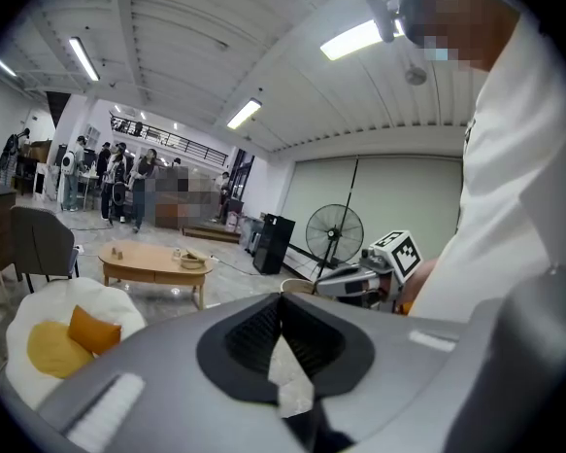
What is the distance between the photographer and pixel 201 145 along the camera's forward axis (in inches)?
247.97

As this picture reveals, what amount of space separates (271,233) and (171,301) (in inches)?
68.05

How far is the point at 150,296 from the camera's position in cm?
101.9

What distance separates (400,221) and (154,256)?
300.8 centimetres

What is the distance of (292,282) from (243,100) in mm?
3086

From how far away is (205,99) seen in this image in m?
2.12

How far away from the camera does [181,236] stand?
9.249ft

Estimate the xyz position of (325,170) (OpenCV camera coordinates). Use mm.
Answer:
(959, -1238, 3077)

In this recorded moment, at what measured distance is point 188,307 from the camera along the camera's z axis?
1.14 meters

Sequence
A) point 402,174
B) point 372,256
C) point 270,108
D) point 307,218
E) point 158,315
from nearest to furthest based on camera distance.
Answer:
point 372,256 < point 158,315 < point 402,174 < point 270,108 < point 307,218

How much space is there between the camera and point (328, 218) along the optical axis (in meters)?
1.95

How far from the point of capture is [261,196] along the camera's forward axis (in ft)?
14.83

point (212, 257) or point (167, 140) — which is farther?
point (167, 140)

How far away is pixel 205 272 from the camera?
1093mm

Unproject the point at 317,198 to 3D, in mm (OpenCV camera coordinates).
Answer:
(767, -603, 3127)

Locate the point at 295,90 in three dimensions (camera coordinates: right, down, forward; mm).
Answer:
(217, -2022, 1702)

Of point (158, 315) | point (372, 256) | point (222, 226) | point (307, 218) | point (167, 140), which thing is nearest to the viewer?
point (372, 256)

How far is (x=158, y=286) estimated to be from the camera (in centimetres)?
119.2

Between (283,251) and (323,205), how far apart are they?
49.68 inches

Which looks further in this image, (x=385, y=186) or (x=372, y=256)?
(x=385, y=186)

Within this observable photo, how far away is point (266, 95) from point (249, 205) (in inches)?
137.86

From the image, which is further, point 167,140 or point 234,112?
point 167,140

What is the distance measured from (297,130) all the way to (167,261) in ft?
10.74
